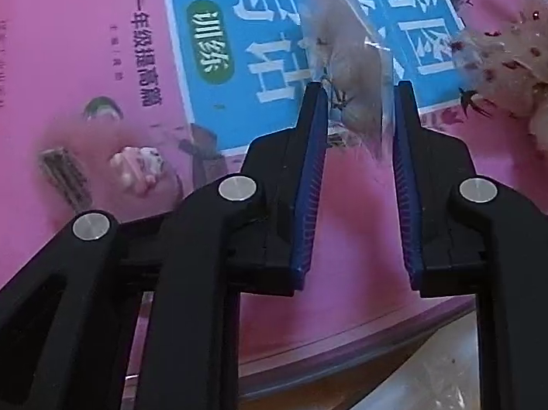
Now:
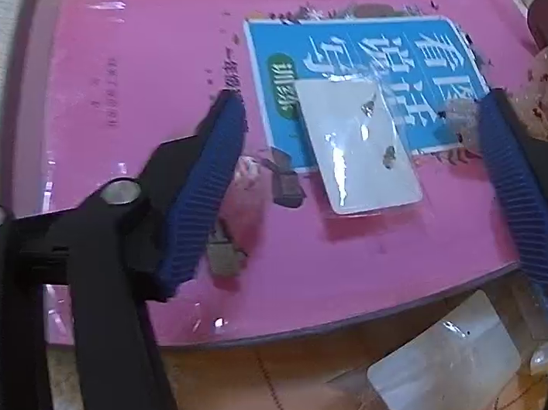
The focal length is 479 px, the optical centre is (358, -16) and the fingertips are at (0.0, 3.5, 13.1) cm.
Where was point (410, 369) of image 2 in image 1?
out of view
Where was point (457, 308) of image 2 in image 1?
[441, 329]
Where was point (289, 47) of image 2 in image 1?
out of view
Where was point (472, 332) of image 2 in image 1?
[458, 358]
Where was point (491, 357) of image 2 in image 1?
[472, 389]
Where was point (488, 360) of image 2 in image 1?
[470, 393]
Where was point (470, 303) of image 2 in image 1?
[460, 321]
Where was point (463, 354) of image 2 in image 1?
[448, 390]
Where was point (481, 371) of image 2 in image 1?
out of view
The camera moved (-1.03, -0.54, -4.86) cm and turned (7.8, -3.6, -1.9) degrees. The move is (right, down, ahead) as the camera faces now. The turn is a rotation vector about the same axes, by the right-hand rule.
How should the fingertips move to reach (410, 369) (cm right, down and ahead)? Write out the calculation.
In image 1: out of view, so can't triangulate
Depth by eye ~ 10.5 cm
Right of the camera ~ 1.5 cm
Down from the camera ~ 11.2 cm
From the fingertips = (right, down, depth) - fingertips = (1.5, 11.2, 10.5) - (0.0, 3.5, 13.1) = (1.5, 7.7, -2.6) cm
Between the fingers? no
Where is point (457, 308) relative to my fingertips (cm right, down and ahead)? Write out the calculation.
In image 1: (441, 329)
Lens distortion: large, but it mostly cancels out here
With the camera's turn undone = (441, 329) rotated by (-7.8, 3.6, 1.9) degrees = (470, 449)
Parallax in y = 449 - 308 = 141 px
Pixels from centre = 449 - (-16) = 465 px
Depth = (focal length * move down - pixels from centre * move ahead) / parallax = (479 * (-0.54) - 465 * (-4.86)) / 141 = (-258.66 - (-2259.9)) / 141 = 2001.24 / 141 = 14.2 cm
Right of the camera ~ 3.6 cm
Down from the camera ~ 11.8 cm
From the fingertips = (right, down, depth) - fingertips = (3.6, 11.8, 14.2) - (0.0, 3.5, 13.1) = (3.6, 8.3, 1.1) cm
Between the fingers? no
